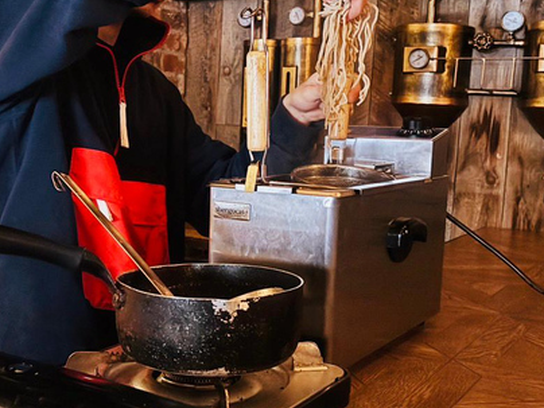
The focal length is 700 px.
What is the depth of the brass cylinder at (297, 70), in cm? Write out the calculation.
Endpoints: (286, 37), (283, 97)
Actual size ~ 23.4 cm
Size in pixels = sqrt((286 - 283)**2 + (97 - 37)**2) = 60 px
Depth = focal length * actual size / size in pixels = 700 * 23.4 / 60 = 273.0 cm
